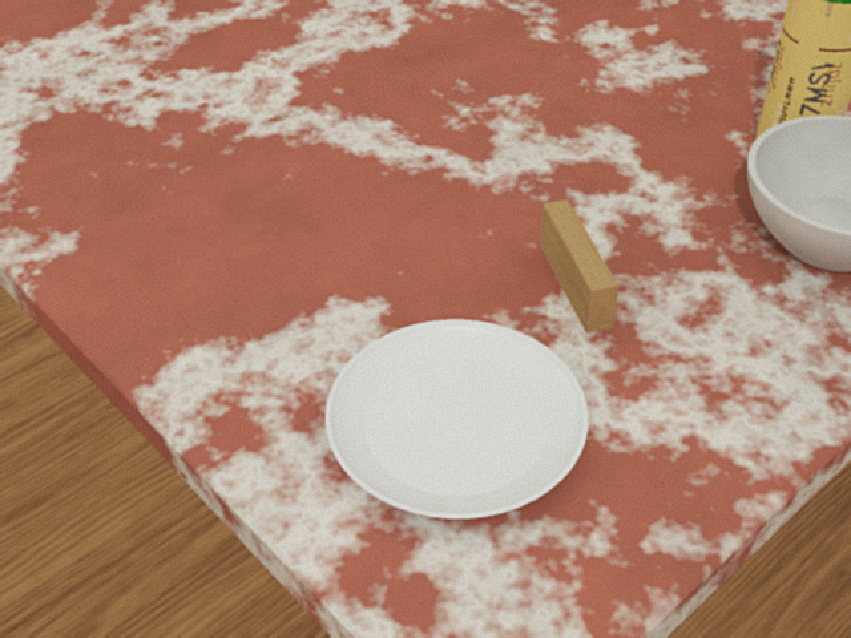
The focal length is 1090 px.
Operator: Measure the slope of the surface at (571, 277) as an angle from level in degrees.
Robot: 90°
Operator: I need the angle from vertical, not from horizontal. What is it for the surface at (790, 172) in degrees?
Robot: 34°
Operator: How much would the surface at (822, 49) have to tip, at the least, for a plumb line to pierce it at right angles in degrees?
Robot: 90°
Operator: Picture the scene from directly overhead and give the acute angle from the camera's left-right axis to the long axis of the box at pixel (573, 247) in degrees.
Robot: 75°
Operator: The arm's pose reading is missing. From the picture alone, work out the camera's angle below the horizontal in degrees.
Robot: 44°
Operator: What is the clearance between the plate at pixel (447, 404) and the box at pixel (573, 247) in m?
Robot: 0.03 meters
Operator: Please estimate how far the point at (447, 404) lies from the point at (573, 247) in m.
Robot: 0.12 meters
